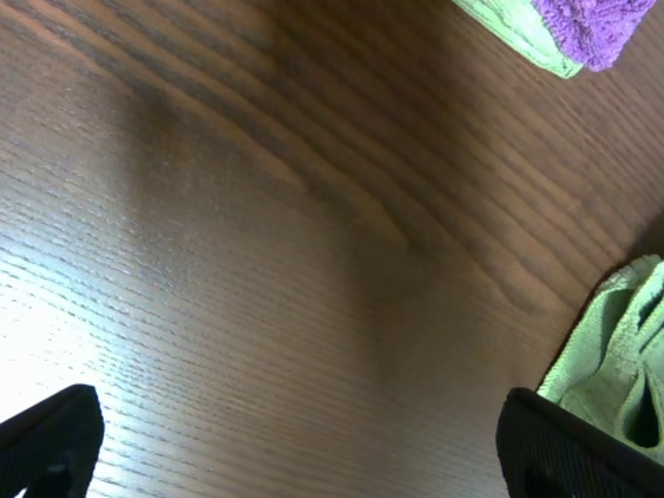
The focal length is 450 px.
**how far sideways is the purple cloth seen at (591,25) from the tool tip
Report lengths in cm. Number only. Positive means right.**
+12.3

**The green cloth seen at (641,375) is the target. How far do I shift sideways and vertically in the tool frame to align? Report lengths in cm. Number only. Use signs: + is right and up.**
+20.9, -11.4

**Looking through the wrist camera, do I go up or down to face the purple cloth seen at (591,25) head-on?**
up

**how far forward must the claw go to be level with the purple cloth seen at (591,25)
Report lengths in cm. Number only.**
13.6

